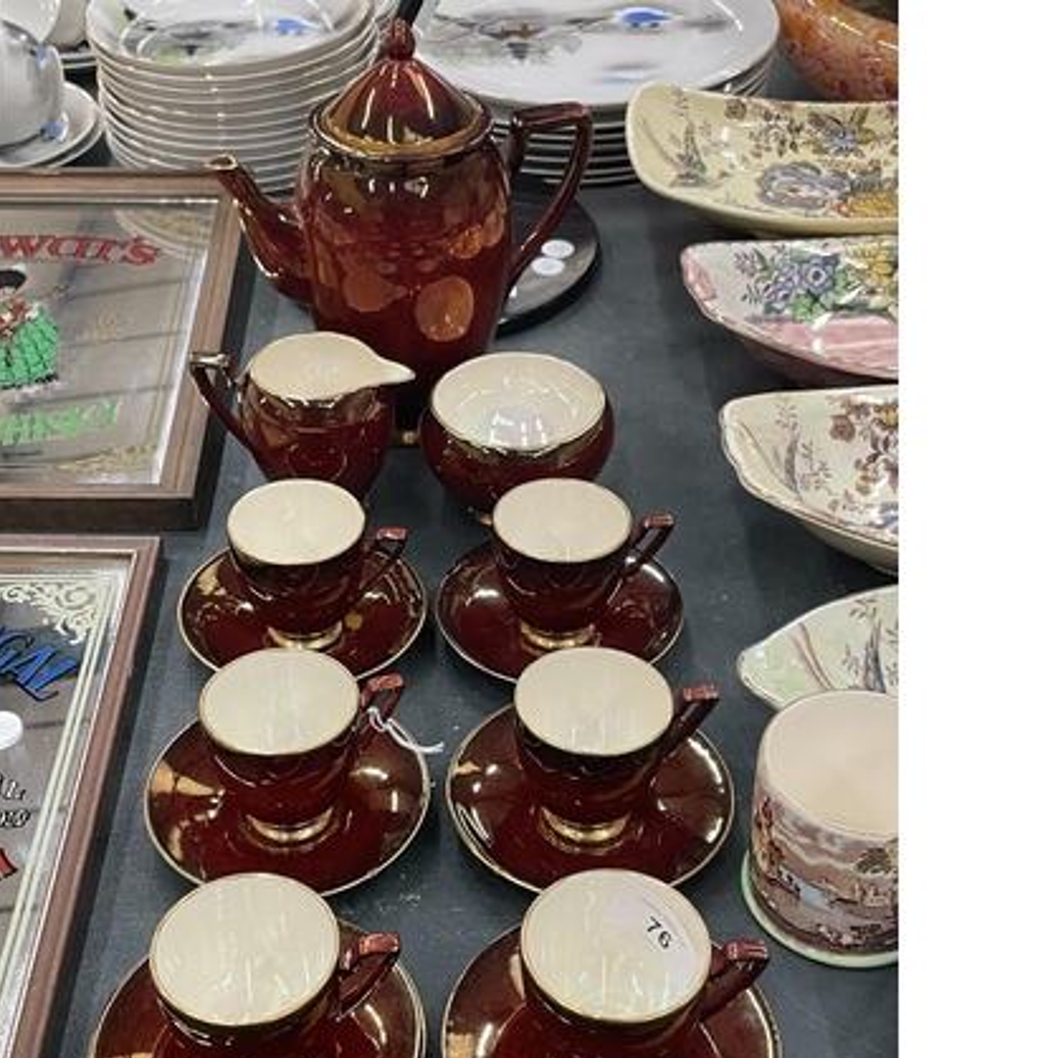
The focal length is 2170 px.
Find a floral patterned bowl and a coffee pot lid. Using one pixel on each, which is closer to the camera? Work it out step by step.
Floral patterned bowl: at (768, 160), depth: about 144.2 cm
Coffee pot lid: at (403, 107), depth: about 112.2 cm
Depths: 112.2 < 144.2
Closer: coffee pot lid
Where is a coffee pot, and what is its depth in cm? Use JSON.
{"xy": [403, 211], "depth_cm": 112.3}
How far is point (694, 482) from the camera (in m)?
1.213
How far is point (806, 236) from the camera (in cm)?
132.4
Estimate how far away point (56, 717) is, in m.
1.059
